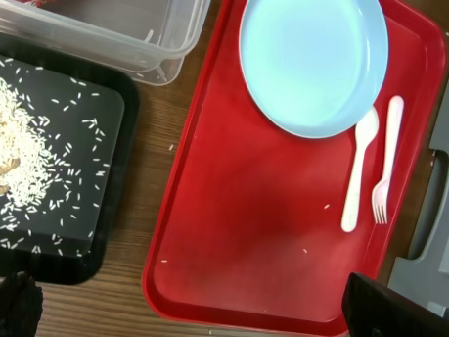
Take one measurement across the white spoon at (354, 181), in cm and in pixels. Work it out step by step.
Physical span ≈ 14.9 cm
Opposite edges: (343, 230), (371, 108)
Span in pixels = √((371 - 343)² + (230 - 108)²) = 125 px
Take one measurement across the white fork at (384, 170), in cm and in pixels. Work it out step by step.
Physical span ≈ 15.9 cm
Opposite edges: (377, 223), (395, 96)
Span in pixels = √((395 - 377)² + (223 - 96)²) = 128 px
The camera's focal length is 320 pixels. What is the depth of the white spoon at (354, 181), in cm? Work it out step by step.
Depth = focal length × physical span / span in pixels = 320 × 14.9 / 125 = 38.1 cm
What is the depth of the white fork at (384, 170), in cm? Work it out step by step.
Depth = focal length × physical span / span in pixels = 320 × 15.9 / 128 = 39.8 cm
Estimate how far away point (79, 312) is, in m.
0.315
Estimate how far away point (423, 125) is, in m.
0.396
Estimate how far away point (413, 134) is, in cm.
40.0
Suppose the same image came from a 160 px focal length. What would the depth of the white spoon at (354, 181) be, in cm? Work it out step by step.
Depth = focal length × physical span / span in pixels = 160 × 14.9 / 125 = 19.1 cm
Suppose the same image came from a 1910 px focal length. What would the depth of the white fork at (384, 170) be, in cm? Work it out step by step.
Depth = focal length × physical span / span in pixels = 1910 × 15.9 / 128 = 237.3 cm
